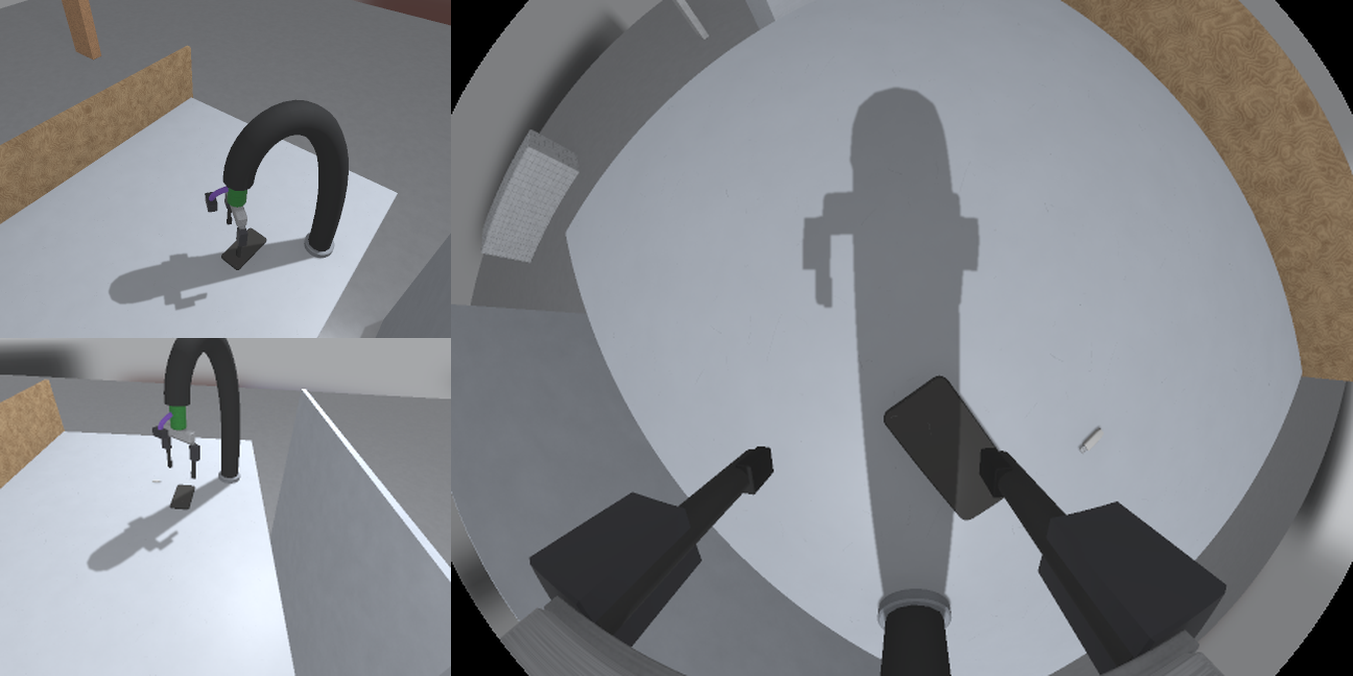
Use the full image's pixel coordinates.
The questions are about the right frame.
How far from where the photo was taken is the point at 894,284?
0.286 m

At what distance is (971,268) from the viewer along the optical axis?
0.935ft

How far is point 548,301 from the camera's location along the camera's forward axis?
1.122 m

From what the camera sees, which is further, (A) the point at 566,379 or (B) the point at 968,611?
(A) the point at 566,379

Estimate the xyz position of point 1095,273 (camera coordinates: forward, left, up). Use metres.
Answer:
(0.282, -0.204, 0.068)

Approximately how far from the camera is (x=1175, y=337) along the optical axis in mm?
280

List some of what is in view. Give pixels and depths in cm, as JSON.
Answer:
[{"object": "plug", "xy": [1092, 440], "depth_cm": 27.6}, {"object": "phone", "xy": [945, 444], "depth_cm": 27.7}]

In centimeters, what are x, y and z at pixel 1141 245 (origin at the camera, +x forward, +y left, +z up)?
(28.1, -27.9, 10.8)

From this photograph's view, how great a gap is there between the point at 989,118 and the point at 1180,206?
0.947 ft

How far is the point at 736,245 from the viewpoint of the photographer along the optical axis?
11.39 inches

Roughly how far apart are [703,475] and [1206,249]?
0.721 meters

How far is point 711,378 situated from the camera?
290 mm

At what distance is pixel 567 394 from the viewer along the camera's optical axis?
33.6cm

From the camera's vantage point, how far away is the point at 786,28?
11.37 inches

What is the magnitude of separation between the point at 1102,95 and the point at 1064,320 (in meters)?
0.343

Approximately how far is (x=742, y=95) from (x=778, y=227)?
227 mm

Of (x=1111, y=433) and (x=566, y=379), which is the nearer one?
(x=1111, y=433)
